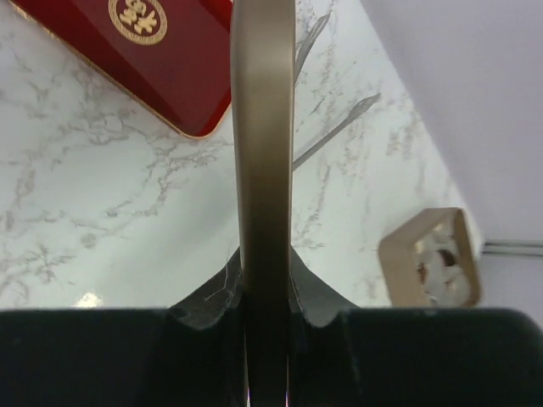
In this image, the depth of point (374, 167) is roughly 53cm.
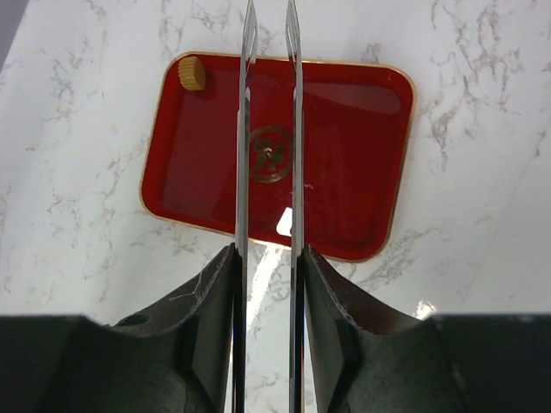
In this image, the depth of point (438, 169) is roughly 28cm.
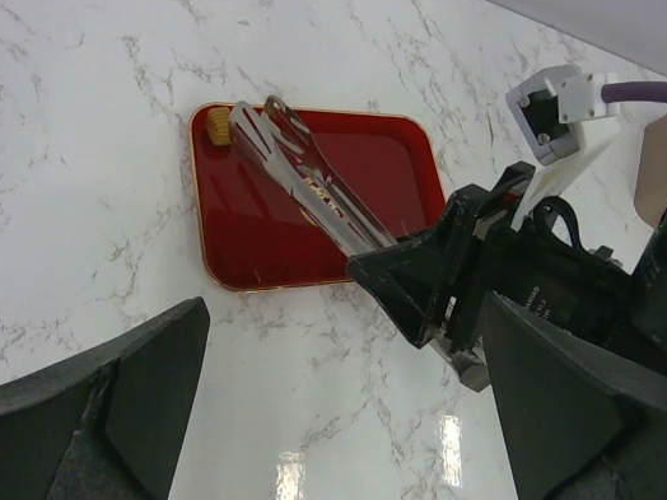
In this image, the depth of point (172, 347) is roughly 12cm.
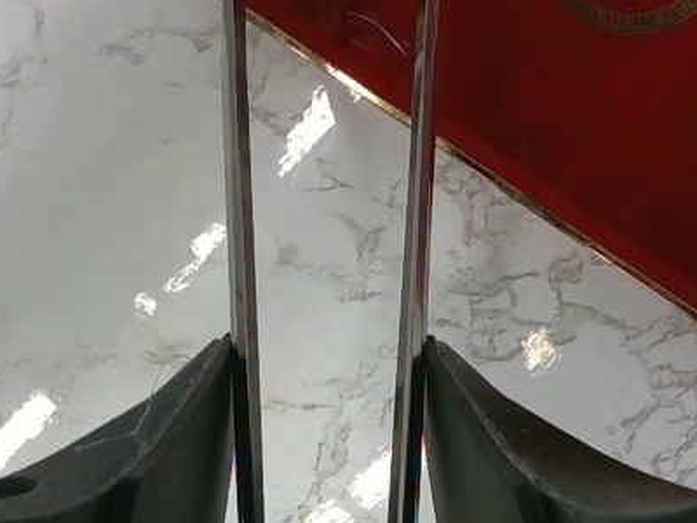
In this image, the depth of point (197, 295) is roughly 24cm.
